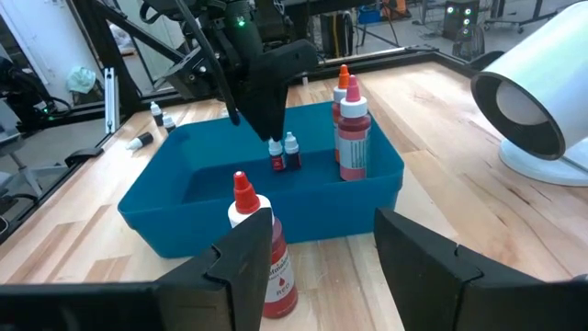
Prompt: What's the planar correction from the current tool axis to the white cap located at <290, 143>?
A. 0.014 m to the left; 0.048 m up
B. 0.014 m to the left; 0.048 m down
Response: B

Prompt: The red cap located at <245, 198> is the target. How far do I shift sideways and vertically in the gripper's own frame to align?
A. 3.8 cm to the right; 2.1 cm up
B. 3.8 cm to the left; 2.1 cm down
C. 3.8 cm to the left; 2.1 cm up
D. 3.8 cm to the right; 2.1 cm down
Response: B

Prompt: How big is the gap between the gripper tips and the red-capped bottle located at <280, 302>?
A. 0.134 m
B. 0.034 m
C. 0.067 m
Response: A

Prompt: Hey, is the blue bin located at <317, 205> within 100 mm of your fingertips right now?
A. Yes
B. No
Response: B

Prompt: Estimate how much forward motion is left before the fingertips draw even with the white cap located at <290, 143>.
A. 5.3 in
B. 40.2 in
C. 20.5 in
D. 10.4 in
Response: D

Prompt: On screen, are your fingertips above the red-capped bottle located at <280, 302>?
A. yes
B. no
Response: A

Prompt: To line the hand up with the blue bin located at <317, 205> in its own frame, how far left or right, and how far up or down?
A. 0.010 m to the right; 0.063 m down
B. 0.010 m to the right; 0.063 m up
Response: A

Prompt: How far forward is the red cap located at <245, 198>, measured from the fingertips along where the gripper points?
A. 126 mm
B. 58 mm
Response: B

